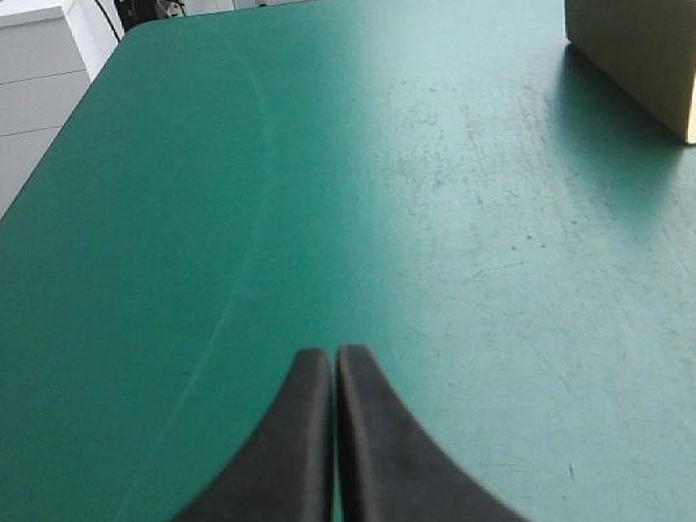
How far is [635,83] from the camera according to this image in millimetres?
485

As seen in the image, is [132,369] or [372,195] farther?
[372,195]

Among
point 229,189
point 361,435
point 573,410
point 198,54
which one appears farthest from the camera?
point 198,54

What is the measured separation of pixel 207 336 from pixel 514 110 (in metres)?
0.297

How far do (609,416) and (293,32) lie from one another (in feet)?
1.672

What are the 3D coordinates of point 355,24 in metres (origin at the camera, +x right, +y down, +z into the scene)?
(0.008, -0.247, 0.663)

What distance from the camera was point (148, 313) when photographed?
38.8cm

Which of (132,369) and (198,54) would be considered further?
(198,54)

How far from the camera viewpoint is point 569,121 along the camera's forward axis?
48.4 centimetres

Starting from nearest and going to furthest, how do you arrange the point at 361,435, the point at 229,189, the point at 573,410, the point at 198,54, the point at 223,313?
the point at 361,435
the point at 573,410
the point at 223,313
the point at 229,189
the point at 198,54

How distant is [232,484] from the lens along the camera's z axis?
76 millimetres

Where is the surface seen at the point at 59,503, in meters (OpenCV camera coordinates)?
(-0.133, 0.112, 0.304)

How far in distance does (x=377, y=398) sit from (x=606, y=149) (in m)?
0.408

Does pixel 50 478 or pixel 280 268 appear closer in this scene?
pixel 50 478

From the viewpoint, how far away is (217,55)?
0.647 m

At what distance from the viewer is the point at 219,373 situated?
34.8 centimetres

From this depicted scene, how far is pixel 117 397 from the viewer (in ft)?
1.130

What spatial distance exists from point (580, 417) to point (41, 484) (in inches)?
9.99

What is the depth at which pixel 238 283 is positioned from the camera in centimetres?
39.8

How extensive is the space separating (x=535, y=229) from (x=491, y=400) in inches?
5.12

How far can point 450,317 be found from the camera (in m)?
0.358

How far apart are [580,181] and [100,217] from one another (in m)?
0.335

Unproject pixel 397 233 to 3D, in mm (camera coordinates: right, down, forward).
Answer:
(31, -18, 414)
